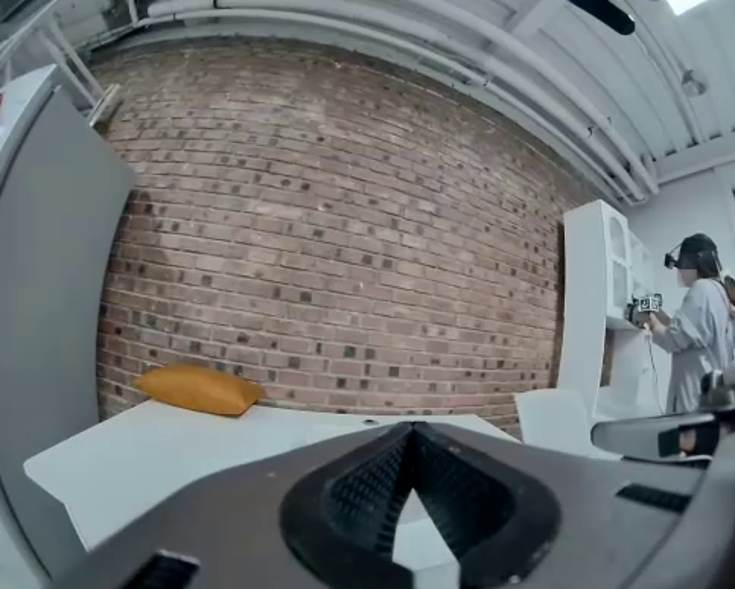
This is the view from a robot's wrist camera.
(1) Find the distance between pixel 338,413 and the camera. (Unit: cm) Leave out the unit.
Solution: 79.7
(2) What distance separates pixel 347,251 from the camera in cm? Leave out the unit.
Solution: 87.1
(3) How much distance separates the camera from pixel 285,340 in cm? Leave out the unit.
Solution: 79.7
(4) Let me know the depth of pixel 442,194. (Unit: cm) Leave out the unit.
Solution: 98.0
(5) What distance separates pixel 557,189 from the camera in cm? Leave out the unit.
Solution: 118.6
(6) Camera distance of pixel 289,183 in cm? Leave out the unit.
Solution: 85.7
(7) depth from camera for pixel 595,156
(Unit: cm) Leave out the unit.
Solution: 112.7
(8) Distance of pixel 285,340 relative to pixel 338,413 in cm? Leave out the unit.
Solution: 33.2
